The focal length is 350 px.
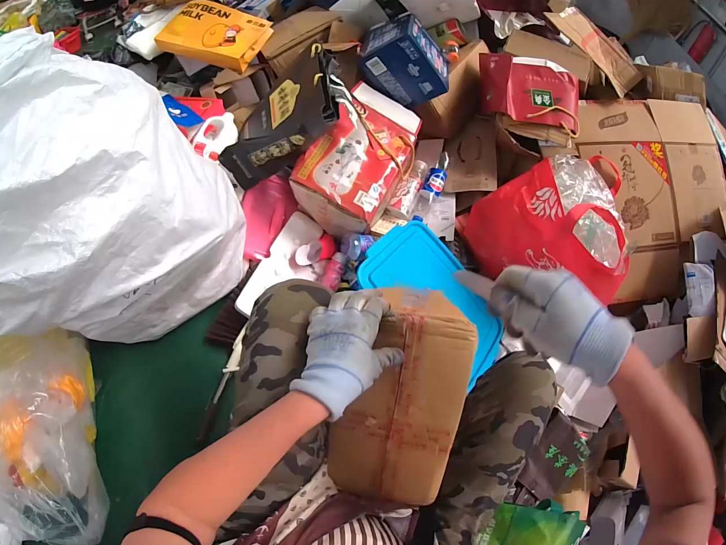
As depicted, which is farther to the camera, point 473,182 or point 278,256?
point 473,182

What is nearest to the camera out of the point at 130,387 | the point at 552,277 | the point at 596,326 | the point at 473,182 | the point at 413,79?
the point at 596,326

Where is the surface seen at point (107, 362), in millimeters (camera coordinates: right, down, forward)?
(-664, 237, 712)

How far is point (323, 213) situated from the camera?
861 millimetres

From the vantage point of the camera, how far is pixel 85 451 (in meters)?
0.487

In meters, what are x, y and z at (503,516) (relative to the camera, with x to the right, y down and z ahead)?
(0.309, 0.507, 0.563)

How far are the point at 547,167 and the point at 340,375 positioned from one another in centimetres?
79.4

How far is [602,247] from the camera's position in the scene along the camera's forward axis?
644 millimetres

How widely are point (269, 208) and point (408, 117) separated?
476 mm

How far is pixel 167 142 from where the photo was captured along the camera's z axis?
477mm

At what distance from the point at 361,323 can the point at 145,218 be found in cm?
33.6

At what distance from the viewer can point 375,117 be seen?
0.869 metres

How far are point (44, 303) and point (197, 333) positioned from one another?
1.599ft

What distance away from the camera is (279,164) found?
0.860 metres

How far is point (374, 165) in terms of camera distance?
2.784 ft

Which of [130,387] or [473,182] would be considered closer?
[130,387]

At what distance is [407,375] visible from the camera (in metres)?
0.421

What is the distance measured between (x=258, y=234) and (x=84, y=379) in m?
0.599

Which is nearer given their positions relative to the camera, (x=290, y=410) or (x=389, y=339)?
(x=290, y=410)

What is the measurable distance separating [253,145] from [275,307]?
0.597 meters

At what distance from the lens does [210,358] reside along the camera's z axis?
0.780m

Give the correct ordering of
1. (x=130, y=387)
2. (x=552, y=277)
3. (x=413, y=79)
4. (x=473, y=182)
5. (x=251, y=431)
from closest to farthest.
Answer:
(x=552, y=277) < (x=251, y=431) < (x=130, y=387) < (x=413, y=79) < (x=473, y=182)

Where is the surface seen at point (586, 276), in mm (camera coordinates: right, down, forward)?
(535, 7, 710)
